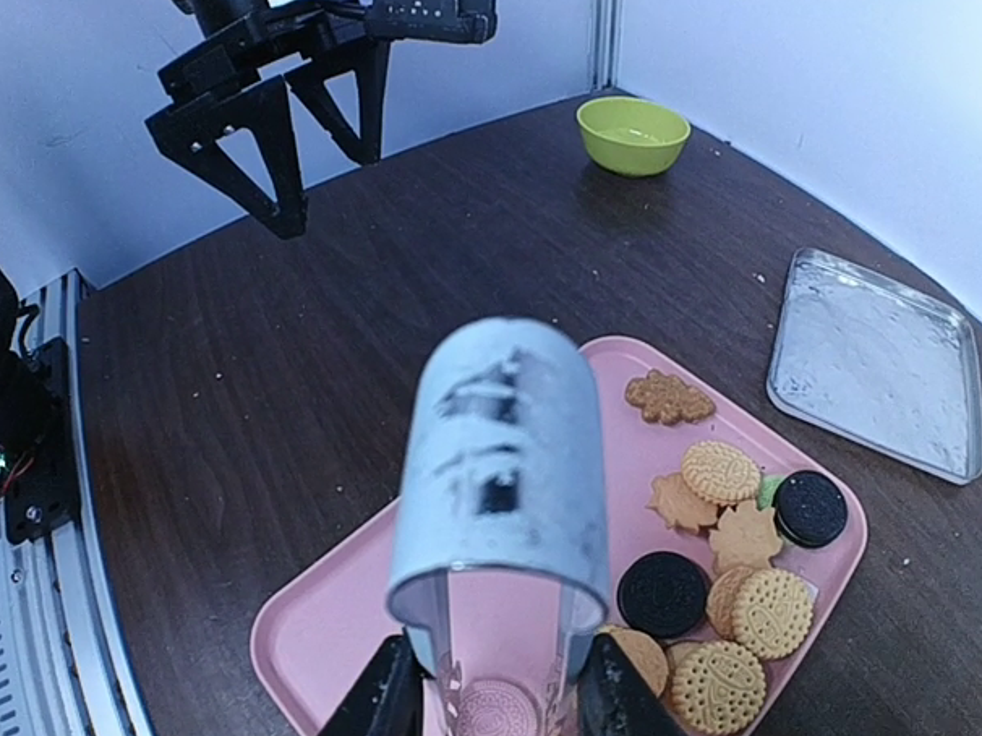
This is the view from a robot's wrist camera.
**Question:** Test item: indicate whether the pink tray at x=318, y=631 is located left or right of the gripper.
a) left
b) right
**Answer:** a) left

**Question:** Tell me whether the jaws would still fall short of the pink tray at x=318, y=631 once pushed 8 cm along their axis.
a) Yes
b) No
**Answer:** a) Yes

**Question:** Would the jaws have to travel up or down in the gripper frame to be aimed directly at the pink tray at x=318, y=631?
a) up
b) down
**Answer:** b) down

